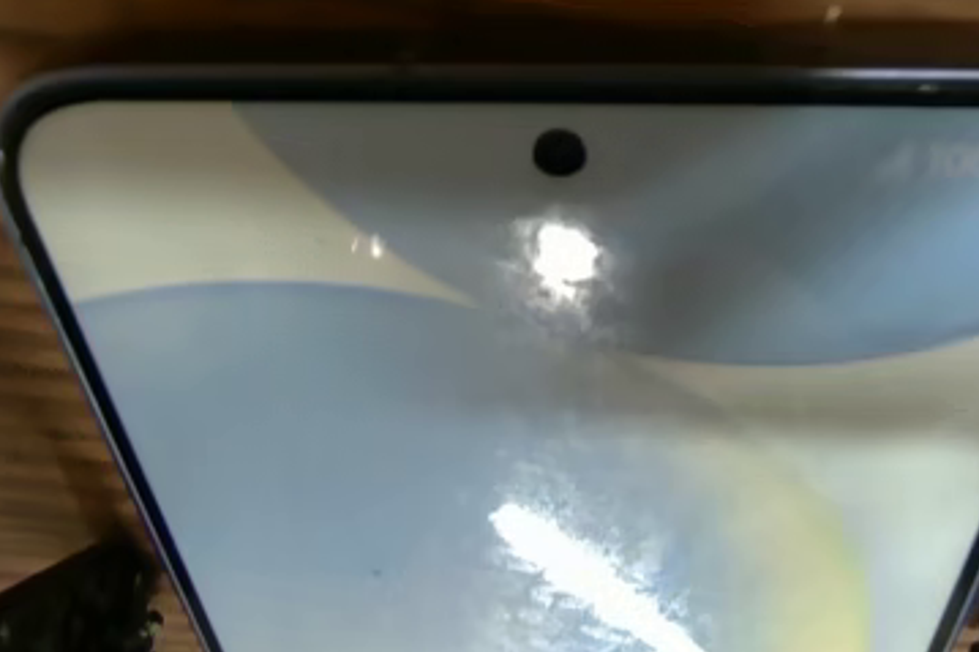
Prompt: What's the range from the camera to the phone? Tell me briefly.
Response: 6.7 cm, roughly.

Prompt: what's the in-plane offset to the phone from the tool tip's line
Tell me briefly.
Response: 0.1 cm to the right and 3.8 cm up.

